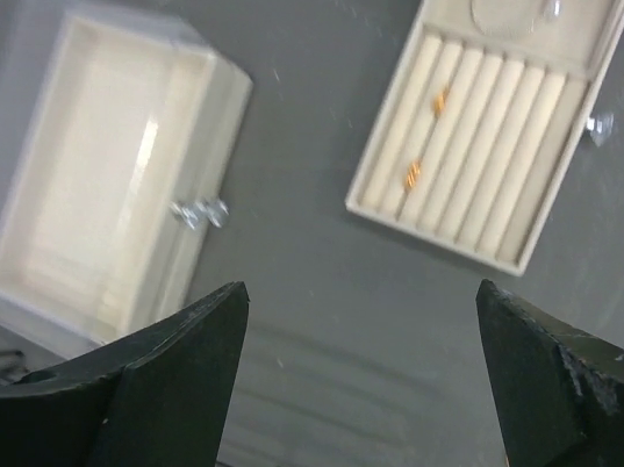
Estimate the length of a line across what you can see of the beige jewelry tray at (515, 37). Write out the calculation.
True size ~ 13.5 cm
Edges: (405, 47), (587, 118)
Apparent size = sqrt((587 - 405)**2 + (118 - 47)**2) = 195 px
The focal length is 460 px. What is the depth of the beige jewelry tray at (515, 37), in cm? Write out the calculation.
Depth = focal length * true size / apparent size = 460 * 13.5 / 195 = 31.8 cm
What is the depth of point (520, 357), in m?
0.108
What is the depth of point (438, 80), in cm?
33.4
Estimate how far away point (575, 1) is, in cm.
32.4
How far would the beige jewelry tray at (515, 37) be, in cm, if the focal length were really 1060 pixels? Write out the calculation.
Depth = focal length * true size / apparent size = 1060 * 13.5 / 195 = 73.4 cm
